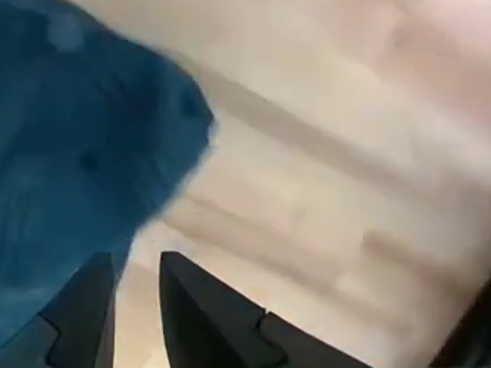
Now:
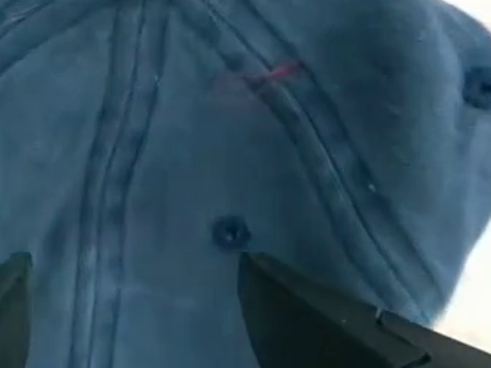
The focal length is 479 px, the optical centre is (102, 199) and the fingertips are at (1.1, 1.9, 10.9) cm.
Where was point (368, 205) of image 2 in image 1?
[140, 151]
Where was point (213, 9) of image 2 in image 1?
[89, 60]
